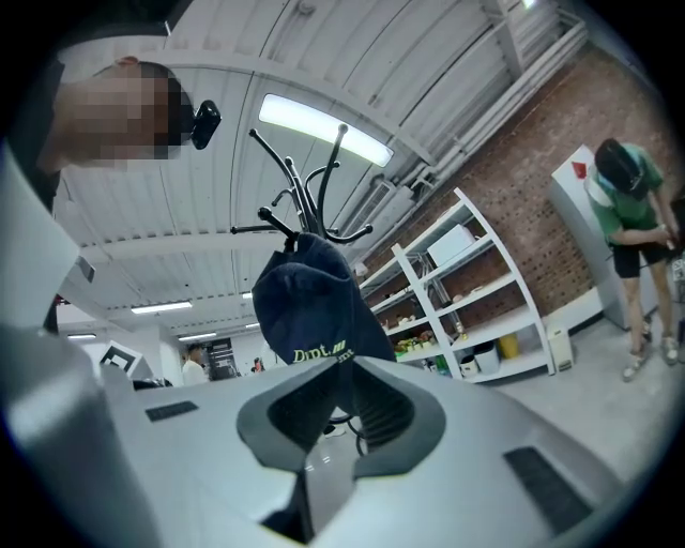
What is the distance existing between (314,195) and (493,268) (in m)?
2.449

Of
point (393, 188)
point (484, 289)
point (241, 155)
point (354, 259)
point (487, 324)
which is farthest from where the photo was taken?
point (354, 259)

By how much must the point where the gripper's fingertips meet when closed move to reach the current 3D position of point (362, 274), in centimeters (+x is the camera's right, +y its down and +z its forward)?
(31.9, -11.6, 262.7)

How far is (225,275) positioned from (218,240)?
1118 millimetres

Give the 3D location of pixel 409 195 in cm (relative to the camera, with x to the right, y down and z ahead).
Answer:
(92.3, -117.2, 204.6)

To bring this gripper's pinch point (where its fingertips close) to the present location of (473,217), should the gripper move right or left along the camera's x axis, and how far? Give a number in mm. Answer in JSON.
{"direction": "right", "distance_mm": 1643}

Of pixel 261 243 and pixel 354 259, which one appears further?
pixel 354 259

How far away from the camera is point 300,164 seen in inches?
58.29

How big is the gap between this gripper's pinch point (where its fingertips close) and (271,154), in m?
0.500

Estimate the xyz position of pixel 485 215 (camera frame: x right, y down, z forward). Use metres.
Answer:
(1.807, -0.802, 1.602)

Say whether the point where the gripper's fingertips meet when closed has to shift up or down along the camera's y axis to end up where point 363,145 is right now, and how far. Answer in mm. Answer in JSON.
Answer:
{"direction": "up", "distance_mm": 1206}

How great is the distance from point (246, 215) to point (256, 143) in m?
0.913

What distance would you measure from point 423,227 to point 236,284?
3.719 m

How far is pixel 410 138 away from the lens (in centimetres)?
136.6

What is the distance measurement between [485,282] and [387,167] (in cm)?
195.5

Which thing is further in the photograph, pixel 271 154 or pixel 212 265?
pixel 212 265

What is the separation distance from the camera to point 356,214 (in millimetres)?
2295

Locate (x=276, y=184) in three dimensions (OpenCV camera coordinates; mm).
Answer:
(-755, -1053, 1592)

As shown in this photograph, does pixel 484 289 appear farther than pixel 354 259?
No

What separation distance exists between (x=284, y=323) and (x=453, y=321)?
242.7 centimetres

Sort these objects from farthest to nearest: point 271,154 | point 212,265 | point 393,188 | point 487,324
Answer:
point 212,265 > point 393,188 > point 487,324 > point 271,154

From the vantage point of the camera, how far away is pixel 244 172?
1308 millimetres

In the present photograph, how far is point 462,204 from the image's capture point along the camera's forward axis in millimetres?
1301

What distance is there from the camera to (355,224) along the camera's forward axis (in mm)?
2425

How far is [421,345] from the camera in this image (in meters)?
2.084

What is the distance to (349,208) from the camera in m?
2.335

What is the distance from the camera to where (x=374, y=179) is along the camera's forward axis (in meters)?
1.559
